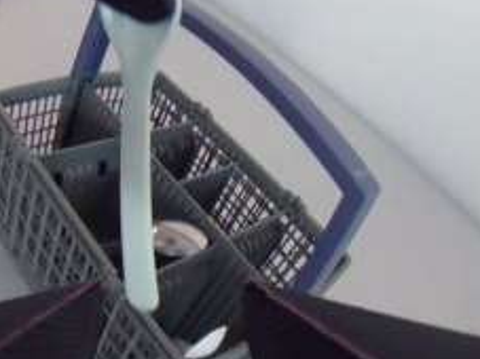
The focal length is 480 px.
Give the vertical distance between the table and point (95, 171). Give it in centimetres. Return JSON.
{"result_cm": 8.8}
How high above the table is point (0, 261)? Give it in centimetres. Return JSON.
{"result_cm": 0.0}
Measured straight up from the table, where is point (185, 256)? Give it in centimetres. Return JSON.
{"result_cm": 10.8}
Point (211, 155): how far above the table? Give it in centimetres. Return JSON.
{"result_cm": 9.8}
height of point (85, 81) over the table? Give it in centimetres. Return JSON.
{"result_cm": 11.8}
